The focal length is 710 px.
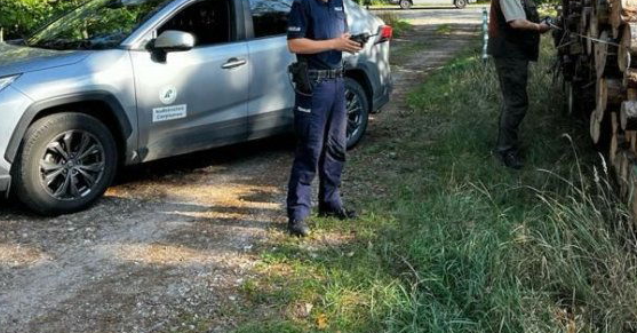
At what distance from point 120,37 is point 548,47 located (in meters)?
10.0

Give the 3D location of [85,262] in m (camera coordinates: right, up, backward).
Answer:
(-1.48, -0.61, -4.66)

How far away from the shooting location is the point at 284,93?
6.61 metres

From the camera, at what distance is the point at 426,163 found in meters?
6.75

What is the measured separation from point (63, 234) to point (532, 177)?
374cm

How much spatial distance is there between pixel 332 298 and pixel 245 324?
51 cm

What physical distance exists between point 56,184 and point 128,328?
195cm

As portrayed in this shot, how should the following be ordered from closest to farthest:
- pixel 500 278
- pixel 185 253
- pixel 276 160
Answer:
pixel 500 278 → pixel 185 253 → pixel 276 160

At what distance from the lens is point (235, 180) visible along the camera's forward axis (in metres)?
6.41

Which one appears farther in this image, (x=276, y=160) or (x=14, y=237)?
(x=276, y=160)

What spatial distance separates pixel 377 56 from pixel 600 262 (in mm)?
3876

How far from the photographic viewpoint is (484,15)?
47.6 feet

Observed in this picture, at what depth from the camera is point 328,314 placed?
3887 mm

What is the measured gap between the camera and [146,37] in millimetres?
5767

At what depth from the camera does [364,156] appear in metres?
7.09

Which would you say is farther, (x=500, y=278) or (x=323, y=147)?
(x=323, y=147)

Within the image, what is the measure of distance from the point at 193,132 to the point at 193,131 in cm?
1

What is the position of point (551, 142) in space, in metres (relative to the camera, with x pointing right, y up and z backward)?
(2.37, 0.24, -7.05)

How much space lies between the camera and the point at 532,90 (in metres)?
9.12

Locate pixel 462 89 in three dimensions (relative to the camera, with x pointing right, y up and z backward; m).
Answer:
(2.02, 1.07, -9.76)

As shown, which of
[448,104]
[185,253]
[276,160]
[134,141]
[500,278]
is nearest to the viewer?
[500,278]

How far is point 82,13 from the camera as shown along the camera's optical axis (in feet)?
21.0
